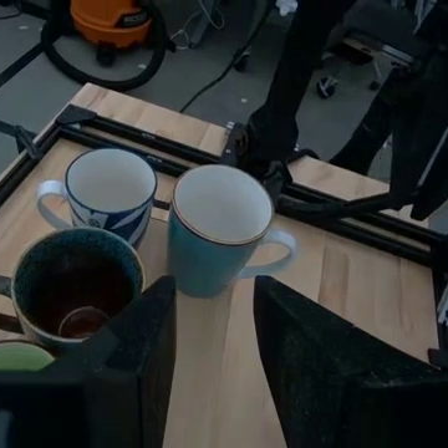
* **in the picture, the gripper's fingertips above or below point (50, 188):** Below.
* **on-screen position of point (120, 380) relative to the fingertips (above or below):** Below.
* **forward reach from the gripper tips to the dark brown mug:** 0.230 m.
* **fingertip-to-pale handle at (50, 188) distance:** 0.304 m.
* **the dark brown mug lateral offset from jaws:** 0.110 m to the left.
